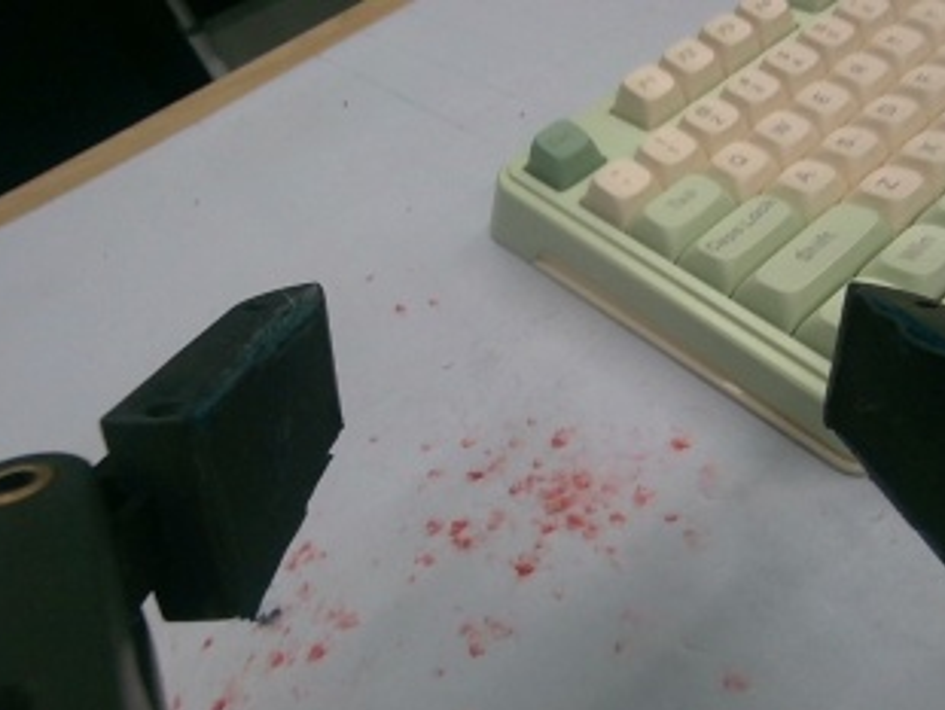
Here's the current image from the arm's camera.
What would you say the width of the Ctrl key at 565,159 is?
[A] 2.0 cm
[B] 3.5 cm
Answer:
[A]
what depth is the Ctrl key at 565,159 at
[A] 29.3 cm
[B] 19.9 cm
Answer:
[B]
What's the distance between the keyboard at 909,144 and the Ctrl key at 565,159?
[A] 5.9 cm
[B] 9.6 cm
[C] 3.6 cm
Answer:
[B]
